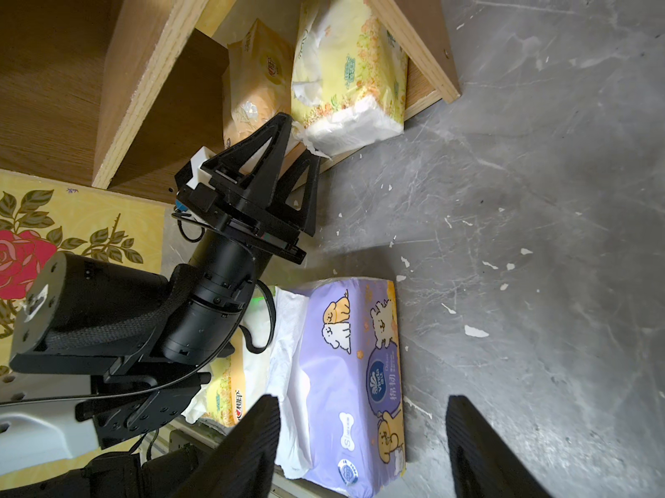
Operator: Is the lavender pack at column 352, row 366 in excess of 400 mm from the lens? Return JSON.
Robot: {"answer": false}
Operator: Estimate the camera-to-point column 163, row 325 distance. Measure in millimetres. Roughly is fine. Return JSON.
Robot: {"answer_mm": 218}
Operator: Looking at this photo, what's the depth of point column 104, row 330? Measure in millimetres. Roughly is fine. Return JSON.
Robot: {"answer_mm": 191}
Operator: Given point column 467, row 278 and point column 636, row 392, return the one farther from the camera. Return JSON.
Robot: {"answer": "point column 467, row 278"}
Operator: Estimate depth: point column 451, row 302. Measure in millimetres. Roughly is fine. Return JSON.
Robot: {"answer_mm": 203}
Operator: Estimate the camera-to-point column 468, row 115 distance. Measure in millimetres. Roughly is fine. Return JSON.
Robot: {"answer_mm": 207}
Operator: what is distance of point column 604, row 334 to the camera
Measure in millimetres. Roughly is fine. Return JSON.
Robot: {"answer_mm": 142}
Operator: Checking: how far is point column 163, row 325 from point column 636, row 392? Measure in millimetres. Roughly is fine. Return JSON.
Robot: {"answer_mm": 295}
